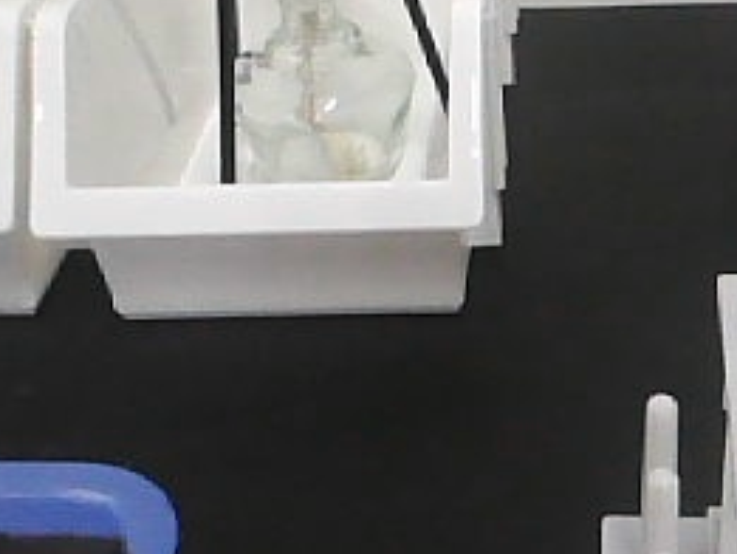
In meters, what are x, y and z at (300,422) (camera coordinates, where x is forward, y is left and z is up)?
(0.478, 0.022, -0.049)

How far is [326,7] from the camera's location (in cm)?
55.3

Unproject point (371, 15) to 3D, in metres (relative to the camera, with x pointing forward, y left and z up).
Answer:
(0.568, -0.001, 0.106)

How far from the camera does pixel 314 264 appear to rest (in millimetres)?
504

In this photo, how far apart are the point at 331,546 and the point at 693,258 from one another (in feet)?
0.623

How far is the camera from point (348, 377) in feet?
1.623

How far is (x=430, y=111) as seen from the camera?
0.581 m

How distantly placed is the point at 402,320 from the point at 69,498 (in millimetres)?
149

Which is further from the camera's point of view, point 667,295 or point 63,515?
point 667,295

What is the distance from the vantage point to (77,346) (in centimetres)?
52.7

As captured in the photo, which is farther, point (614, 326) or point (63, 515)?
point (614, 326)

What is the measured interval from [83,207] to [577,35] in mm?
310

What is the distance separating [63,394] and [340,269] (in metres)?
0.104

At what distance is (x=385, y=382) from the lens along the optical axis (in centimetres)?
49.0

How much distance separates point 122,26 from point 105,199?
96 mm

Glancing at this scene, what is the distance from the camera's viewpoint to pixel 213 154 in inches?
24.43

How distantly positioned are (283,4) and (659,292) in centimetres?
18.0

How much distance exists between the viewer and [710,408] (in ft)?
1.506

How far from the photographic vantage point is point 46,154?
1.603 feet

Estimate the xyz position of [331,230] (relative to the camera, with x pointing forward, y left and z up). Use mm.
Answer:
(470, 12, 15)
